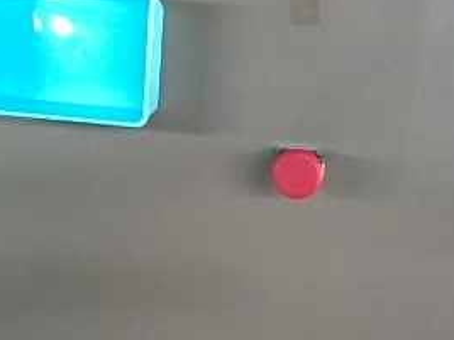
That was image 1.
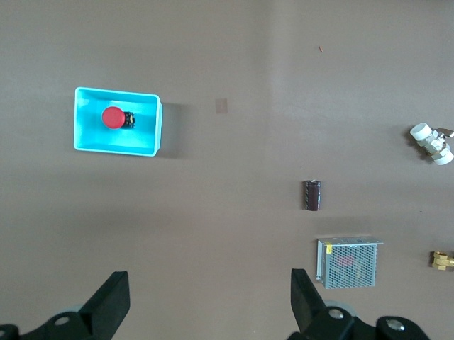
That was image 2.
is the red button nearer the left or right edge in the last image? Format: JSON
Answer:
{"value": "left"}
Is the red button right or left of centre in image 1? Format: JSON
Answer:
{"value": "right"}
